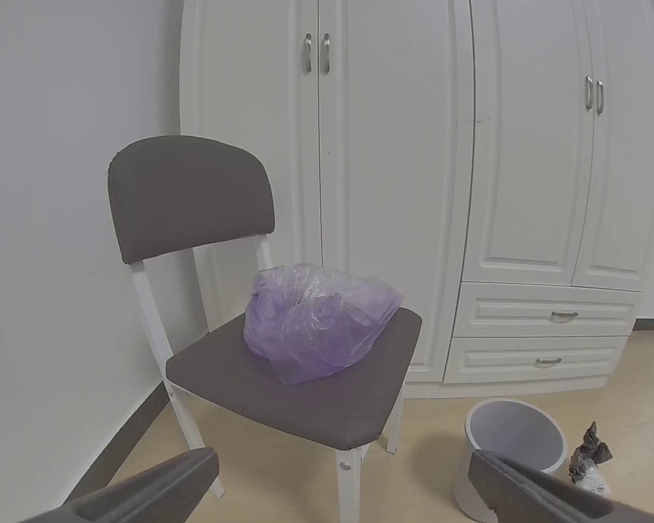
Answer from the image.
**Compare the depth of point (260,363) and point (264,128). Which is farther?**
Point (264,128) sits farther back.

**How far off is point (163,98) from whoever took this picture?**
I'd estimate 884 millimetres.

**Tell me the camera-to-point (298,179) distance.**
That's 741 millimetres.

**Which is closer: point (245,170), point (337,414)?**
The nearer one is point (337,414).

